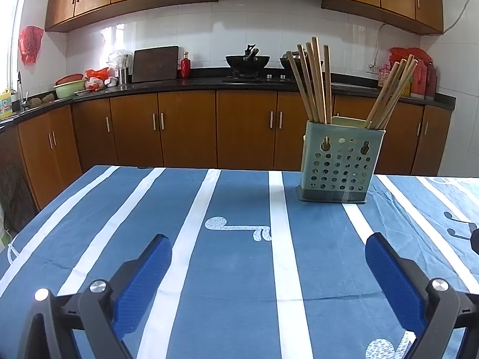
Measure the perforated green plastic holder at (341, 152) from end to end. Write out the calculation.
True span ≈ 15.7 cm
Edges: (335, 202), (347, 118)
Span in the image = sqrt((347 - 335)^2 + (202 - 118)^2) = 85 px
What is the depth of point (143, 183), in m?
0.442
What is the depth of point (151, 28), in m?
1.615
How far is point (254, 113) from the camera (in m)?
1.468
